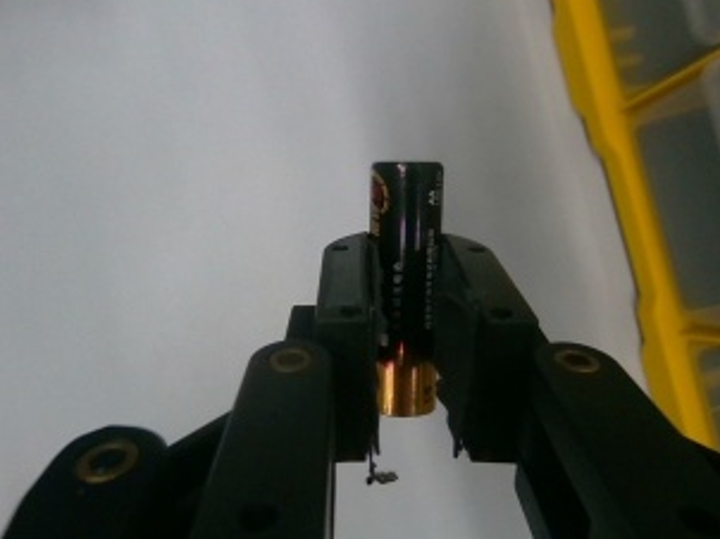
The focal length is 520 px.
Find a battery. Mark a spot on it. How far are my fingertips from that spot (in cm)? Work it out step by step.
Where the fingertips would meet: pixel (392, 282), depth ≈ 11.2 cm
Battery: pixel (406, 182), depth ≈ 9.6 cm
Ahead = object depth - fingertip depth = 9.6 - 11.2 = -1.6 cm
Right of the fingertips ≈ 0.1 cm
Down from the fingertips ≈ -1.9 cm
Straight-line distance = sqrt(ahead^2 + right^2 + down^2) = sqrt((-1.6)^2 + 0.1^2 + (-1.9)^2) = 2.5 cm
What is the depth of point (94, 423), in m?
0.26
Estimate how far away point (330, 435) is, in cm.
6.1
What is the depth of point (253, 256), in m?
0.28
